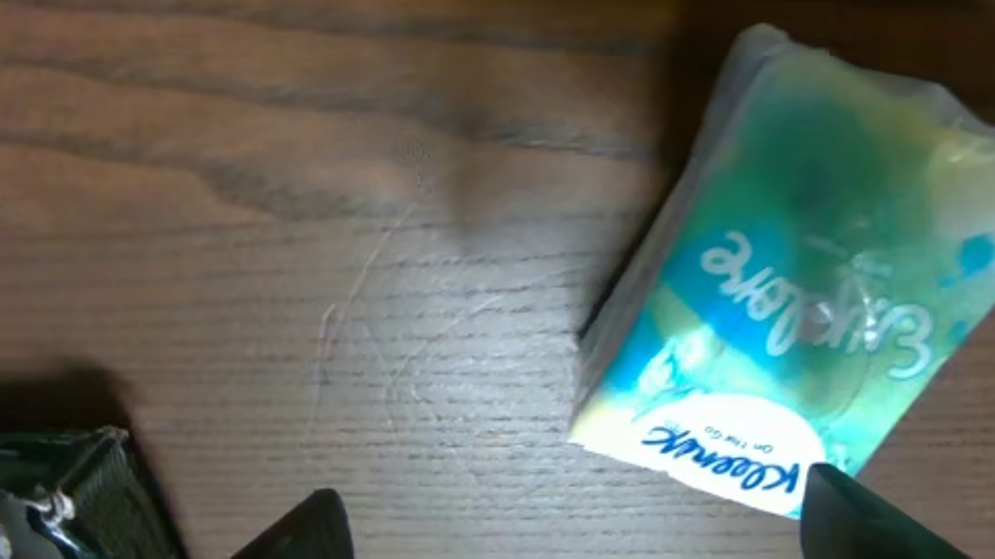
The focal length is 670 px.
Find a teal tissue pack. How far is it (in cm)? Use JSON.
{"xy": [861, 212], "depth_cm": 9.8}
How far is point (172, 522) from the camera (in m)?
0.167
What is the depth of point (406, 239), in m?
0.133
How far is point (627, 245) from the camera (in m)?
0.132
